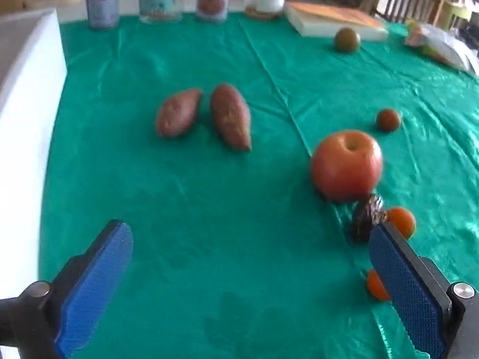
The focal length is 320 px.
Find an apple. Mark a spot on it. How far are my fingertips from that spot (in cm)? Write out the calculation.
Where the fingertips would meet: pixel (247, 218), depth ≈ 13.1 cm
Apple: pixel (347, 163), depth ≈ 25.5 cm
Forward = object depth - fingertip depth = 25.5 - 13.1 = 12.4 cm
Right of the fingertips ≈ 8.3 cm
Down from the fingertips ≈ -1.2 cm
Total distance = √(forward² + right² + down²) = √(12.4² + 8.3² + (-1.2)²) = 15.0 cm
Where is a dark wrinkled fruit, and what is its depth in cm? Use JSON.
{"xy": [367, 214], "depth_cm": 23.1}
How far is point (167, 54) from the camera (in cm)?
46.4
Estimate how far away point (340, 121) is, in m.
0.383
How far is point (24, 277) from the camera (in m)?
0.163
